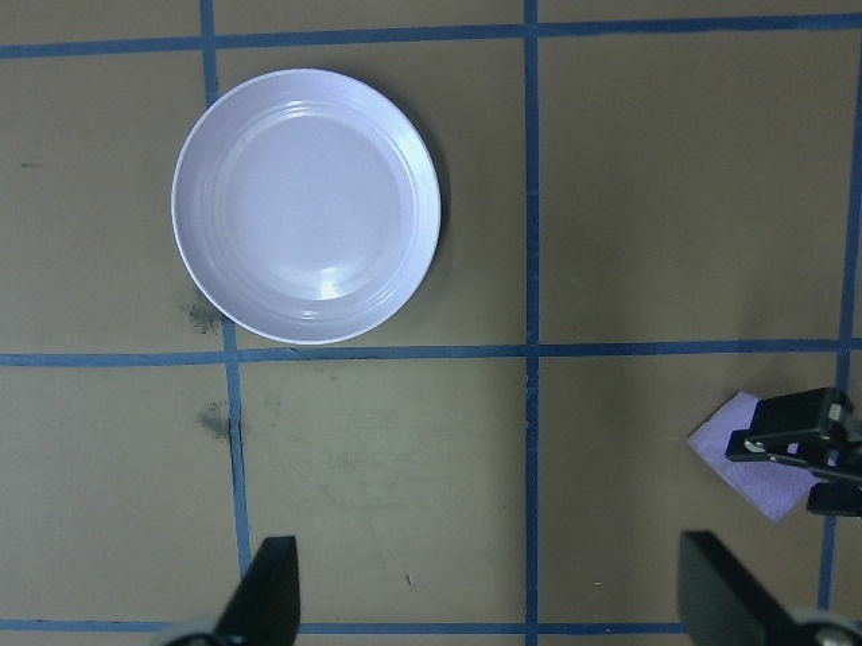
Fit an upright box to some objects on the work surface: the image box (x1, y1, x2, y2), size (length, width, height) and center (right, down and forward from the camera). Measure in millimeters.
white plate: [171, 70, 440, 345]; [194, 193, 24]; [-93, -85, 471] mm

